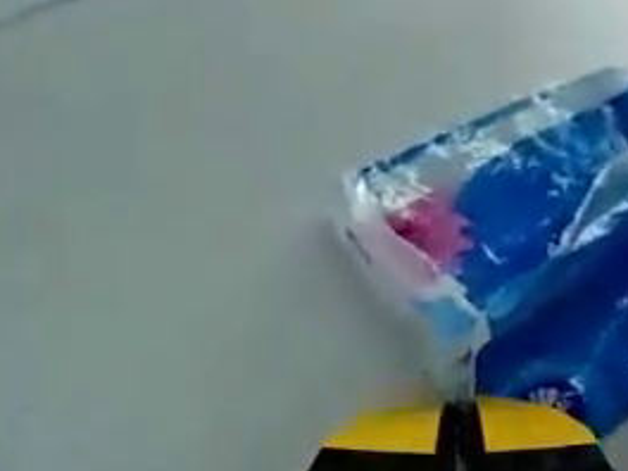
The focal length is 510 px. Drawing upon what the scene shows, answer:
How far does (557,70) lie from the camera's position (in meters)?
0.195

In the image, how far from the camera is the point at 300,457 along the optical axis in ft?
0.414

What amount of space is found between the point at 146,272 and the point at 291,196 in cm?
5.3

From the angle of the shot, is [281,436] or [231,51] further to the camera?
[231,51]

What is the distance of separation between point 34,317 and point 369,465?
4.57 inches

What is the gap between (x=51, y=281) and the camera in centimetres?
15.0

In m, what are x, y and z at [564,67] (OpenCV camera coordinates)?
(0.111, -0.075, 0.197)

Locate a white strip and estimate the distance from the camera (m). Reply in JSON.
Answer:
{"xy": [27, 8], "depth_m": 0.221}

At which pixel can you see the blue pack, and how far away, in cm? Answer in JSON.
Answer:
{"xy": [574, 236], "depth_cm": 12.7}

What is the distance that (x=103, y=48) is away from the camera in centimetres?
20.2

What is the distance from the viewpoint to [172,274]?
0.152m

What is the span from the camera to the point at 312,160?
0.172 meters

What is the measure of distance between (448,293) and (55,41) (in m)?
0.208

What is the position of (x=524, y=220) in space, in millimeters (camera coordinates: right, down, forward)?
(59, -4, 133)

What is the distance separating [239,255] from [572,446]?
4.22 inches

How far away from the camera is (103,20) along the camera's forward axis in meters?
0.212

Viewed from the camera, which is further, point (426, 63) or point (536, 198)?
point (426, 63)

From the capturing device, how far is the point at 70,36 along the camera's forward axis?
207 mm

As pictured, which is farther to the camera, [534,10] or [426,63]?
[534,10]
